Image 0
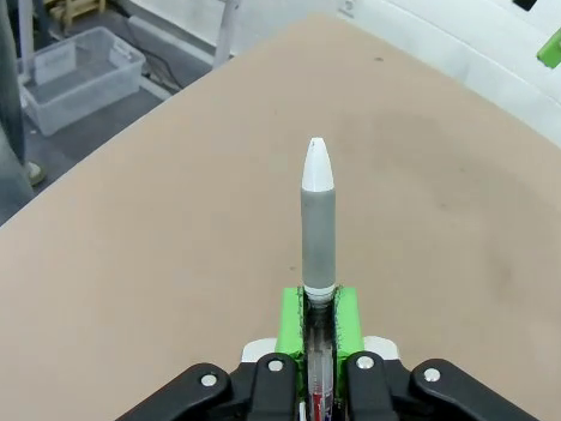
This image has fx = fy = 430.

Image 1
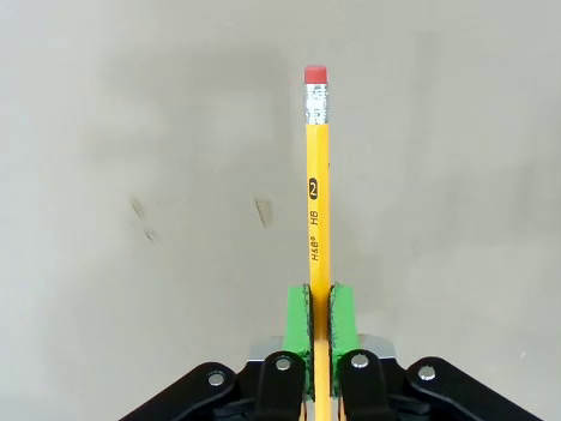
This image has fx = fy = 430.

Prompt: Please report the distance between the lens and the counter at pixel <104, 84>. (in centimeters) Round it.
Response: 18 cm.

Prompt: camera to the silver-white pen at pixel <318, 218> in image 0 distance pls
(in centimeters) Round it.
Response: 13 cm.

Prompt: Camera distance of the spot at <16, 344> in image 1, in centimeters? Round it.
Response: 21 cm.

